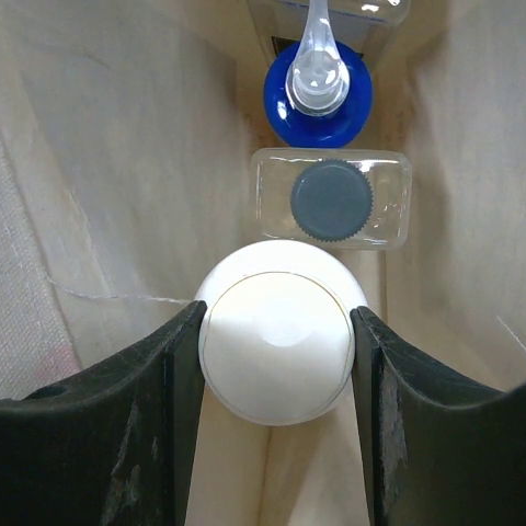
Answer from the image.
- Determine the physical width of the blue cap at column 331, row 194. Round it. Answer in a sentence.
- The width of the blue cap at column 331, row 194 is 0.03 meters.
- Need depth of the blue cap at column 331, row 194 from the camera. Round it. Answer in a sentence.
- Measured from the camera, the blue cap at column 331, row 194 is 0.18 meters away.
